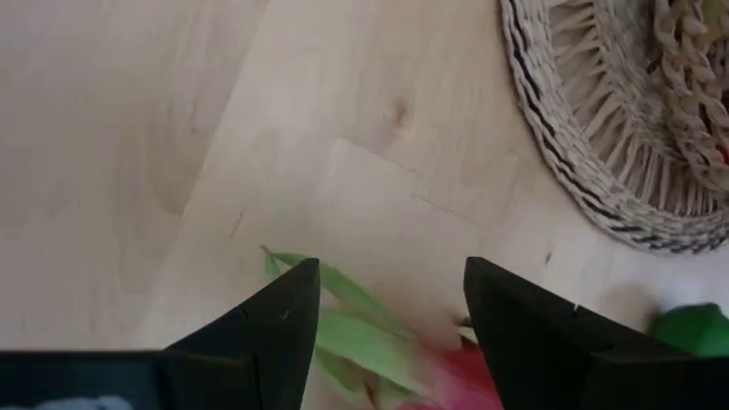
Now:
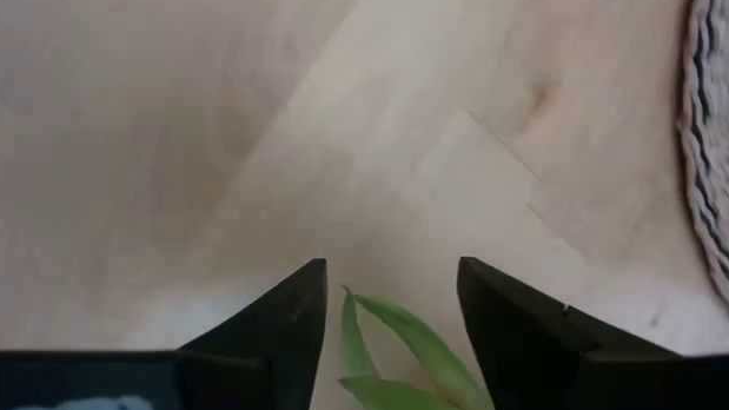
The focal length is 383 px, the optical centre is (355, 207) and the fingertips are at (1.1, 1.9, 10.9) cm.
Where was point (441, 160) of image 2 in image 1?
[333, 177]
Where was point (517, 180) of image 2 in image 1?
[399, 178]
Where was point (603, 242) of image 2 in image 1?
[485, 207]
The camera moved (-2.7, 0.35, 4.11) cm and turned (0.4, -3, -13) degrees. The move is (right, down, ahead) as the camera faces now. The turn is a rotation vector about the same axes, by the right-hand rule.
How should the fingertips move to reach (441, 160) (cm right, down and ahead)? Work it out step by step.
Same point in image 1: (333, 177)
Lens distortion: small
With the camera's turn undone = (333, 177) rotated by (-0.4, 3, 13) degrees = (360, 178)
Shift in x = 360 - 441 = -81 px
Pixels from centre = 360 - 355 = 5 px
Depth = (focal length * move right - pixels from centre * move ahead) / shift = (383 * (-2.7) - 5 * 4.11) / (-81) = (-1034.1 - 20.55) / (-81) = -1054.65 / (-81) = 13.0 cm
Right of the camera = (x - centre x) * depth / focal length = (441 - 355) * 13.0 / 383 = 2.9 cm
Down from the camera = (y - centre y) * depth / focal length = (160 - 207) * 13.0 / 383 = -1.6 cm
From the fingertips = (right, down, depth) - fingertips = (2.9, -1.6, 13.0) - (1.1, 1.9, 10.9) = (1.8, -3.5, 2.1) cm
Between the fingers? no
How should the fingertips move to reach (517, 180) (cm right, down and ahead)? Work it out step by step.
Same point in image 1: (399, 178)
Lens distortion: small
With the camera's turn undone = (399, 178) rotated by (-0.4, 3, 13) degrees = (424, 193)
Shift in x = 424 - 517 = -93 px
Pixels from centre = 424 - 355 = 69 px
Depth = (focal length * move right - pixels from centre * move ahead) / shift = (383 * (-2.7) - 69 * 4.11) / (-93) = (-1034.1 - 283.59) / (-93) = -1317.69 / (-93) = 14.2 cm
Right of the camera = (x - centre x) * depth / focal length = (517 - 355) * 14.2 / 383 = 6.0 cm
Down from the camera = (y - centre y) * depth / focal length = (180 - 207) * 14.2 / 383 = -1.0 cm
From the fingertips = (right, down, depth) - fingertips = (6.0, -1.0, 14.2) - (1.1, 1.9, 10.9) = (4.9, -2.9, 3.3) cm
Between the fingers? no
